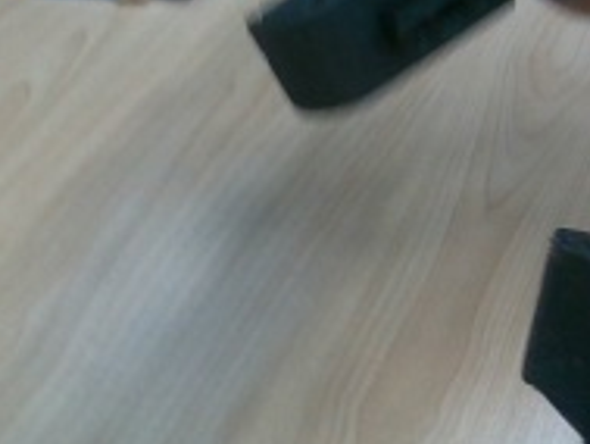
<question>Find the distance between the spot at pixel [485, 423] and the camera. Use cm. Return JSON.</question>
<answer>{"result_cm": 23}</answer>
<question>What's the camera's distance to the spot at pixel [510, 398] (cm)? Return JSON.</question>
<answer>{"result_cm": 24}</answer>
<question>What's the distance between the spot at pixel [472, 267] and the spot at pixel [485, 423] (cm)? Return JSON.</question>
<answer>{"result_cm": 6}</answer>
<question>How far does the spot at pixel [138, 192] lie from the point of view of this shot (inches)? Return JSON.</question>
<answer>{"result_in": 11}</answer>
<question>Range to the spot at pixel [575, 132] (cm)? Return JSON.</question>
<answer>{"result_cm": 33}</answer>
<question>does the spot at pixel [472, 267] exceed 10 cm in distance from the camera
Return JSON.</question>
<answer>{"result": true}</answer>
